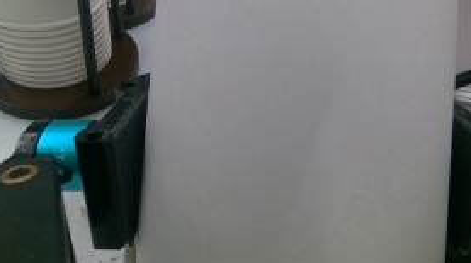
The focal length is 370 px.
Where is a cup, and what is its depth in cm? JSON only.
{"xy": [301, 77], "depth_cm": 6.3}
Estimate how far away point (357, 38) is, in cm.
6.3
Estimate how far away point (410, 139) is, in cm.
6.7
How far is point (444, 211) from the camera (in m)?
0.076
